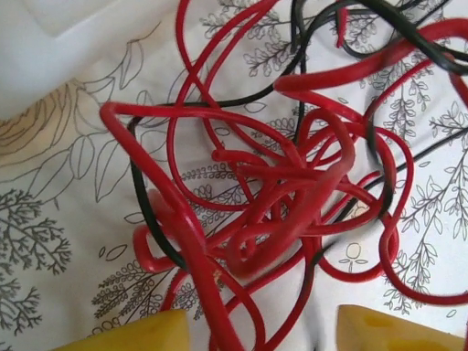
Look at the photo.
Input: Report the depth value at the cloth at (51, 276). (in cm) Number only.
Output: 8.8
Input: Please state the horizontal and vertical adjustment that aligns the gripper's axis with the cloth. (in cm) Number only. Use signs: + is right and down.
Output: [-5.2, -1.5]
